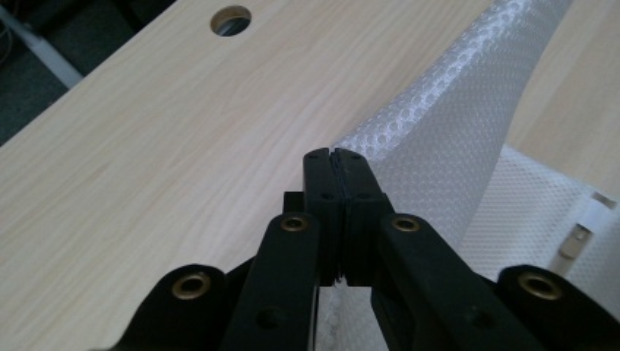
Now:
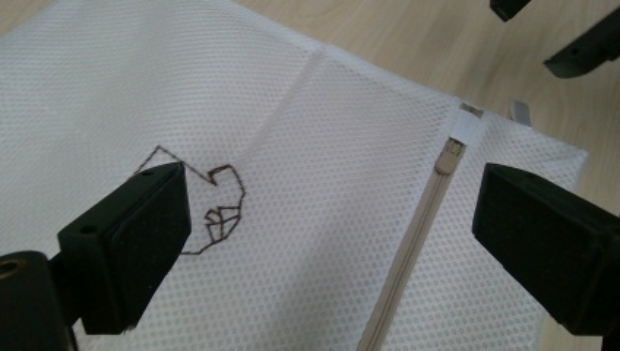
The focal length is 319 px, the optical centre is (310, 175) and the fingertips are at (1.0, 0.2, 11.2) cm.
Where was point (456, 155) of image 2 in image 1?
[581, 241]
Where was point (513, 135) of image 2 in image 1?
out of view
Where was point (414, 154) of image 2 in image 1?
[540, 235]
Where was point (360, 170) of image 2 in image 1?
[489, 243]
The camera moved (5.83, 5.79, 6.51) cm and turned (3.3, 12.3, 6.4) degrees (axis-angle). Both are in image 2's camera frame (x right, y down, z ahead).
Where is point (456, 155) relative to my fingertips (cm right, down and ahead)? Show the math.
Same point in image 1: (581, 241)
Lens distortion: small
Corrected for the turn = (581, 241) rotated by (-3.3, -12.3, -6.4) degrees = (488, 226)
Disparity in y = 226 - 155 = 71 px
Pixels from centre = 226 - 175 = 51 px
Depth = (focal length · move down - pixels from centre · move ahead) / disparity = (319 · 5.79 - 51 · 6.51) / 71 = (1847.01 - 332.01) / 71 = 1515 / 71 = 21.3 cm
Right of the camera = (x - centre x) · depth / focal length = (456 - 310) · 21.3 / 319 = 9.7 cm
Down from the camera = (y - centre y) · depth / focal length = (155 - 175) · 21.3 / 319 = -1.3 cm
From the fingertips = (right, down, depth) - fingertips = (9.7, -1.3, 21.3) - (1.0, 0.2, 11.2) = (8.7, -1.5, 10.1) cm
Would the fingertips close on that exact spot? no
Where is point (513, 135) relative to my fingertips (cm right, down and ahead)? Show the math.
Same point in image 1: out of view, so can't triangulate
Depth by eye ≈ 21.3 cm
Right of the camera ≈ 13.8 cm
Down from the camera ≈ -2.7 cm
From the fingertips = (right, down, depth) - fingertips = (13.8, -2.7, 21.3) - (1.0, 0.2, 11.2) = (12.8, -2.9, 10.1) cm
Would the fingertips close on that exact spot? no
